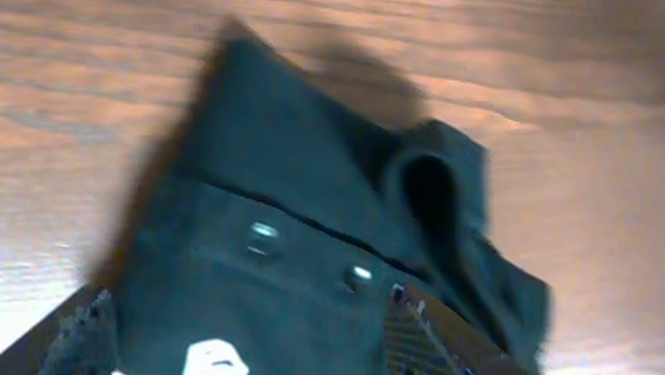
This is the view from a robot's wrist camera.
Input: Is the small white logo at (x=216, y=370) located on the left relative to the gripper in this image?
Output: yes
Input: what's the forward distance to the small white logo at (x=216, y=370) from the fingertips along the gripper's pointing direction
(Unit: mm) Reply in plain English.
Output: The forward offset of the small white logo at (x=216, y=370) from the gripper's fingertips along the gripper's pointing direction is 82 mm.
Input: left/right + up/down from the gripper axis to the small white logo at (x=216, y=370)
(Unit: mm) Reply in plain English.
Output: The alignment correction needed for the small white logo at (x=216, y=370) in the tool frame is 14 mm left and 115 mm down.
